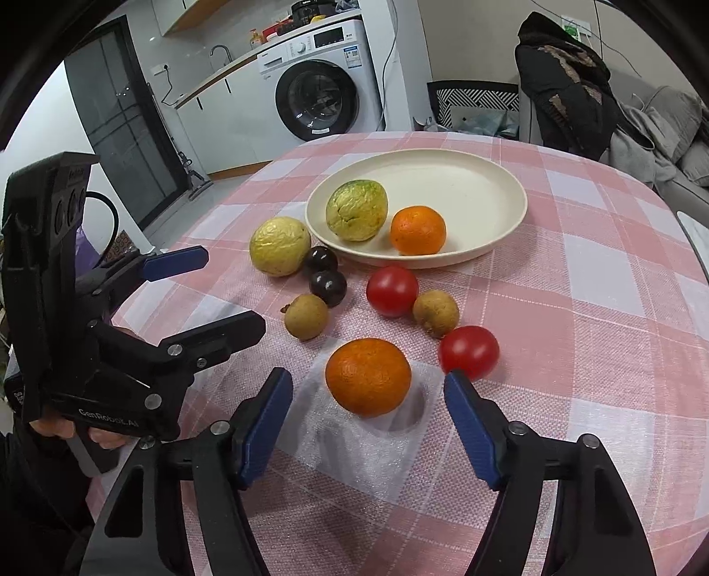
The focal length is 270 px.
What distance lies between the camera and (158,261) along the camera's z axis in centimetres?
15.6

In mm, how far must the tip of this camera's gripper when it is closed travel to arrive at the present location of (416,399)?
27

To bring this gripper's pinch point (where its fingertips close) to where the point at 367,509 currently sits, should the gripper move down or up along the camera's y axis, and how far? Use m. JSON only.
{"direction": "down", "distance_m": 0.059}

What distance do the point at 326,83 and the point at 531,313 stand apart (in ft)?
5.199

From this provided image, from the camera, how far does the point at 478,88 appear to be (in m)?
1.063

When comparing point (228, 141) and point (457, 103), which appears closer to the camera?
point (457, 103)

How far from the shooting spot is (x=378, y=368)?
0.115 m

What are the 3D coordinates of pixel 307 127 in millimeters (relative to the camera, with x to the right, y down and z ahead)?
(-303, -909, 1133)

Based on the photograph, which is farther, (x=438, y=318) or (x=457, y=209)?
(x=457, y=209)

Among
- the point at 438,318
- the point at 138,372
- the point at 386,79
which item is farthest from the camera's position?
the point at 386,79

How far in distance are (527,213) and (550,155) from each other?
200 mm

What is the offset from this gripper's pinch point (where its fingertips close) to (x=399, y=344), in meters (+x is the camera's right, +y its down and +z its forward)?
(0.017, -0.015, 0.027)

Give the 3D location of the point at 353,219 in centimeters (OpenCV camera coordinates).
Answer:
(-1.0, -6.3, 18.9)

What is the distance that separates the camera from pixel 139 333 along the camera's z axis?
0.220 meters

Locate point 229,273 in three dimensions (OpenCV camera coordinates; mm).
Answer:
(-133, -33, 239)

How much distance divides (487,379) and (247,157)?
6.748ft

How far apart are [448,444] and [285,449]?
0.085 m

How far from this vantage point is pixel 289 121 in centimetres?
113.2

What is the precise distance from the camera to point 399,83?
2.867 ft

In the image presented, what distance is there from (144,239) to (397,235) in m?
1.664

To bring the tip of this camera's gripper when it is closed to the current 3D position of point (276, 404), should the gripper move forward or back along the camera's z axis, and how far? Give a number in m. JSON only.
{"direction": "back", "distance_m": 0.036}

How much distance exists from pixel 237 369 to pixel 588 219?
0.334 metres

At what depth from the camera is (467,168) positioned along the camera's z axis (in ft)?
0.821

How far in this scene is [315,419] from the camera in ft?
0.449

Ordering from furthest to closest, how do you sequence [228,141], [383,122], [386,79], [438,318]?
[228,141] → [383,122] → [386,79] → [438,318]

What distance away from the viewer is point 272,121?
4.179 feet

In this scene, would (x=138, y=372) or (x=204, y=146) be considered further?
(x=204, y=146)
